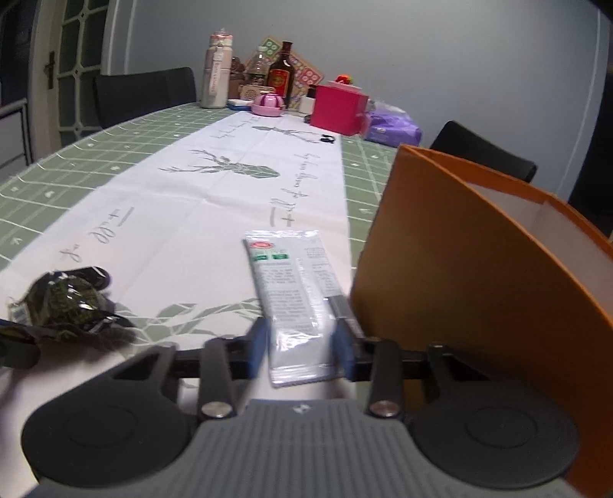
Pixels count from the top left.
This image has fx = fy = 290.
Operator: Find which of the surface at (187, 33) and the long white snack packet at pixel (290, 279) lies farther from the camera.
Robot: surface at (187, 33)
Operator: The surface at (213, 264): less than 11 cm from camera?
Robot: No
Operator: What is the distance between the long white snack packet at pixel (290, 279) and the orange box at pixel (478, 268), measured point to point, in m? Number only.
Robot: 0.120
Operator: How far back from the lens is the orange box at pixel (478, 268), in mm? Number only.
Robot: 95
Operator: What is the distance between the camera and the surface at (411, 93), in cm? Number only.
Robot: 84.2
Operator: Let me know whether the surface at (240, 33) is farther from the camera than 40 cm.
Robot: Yes
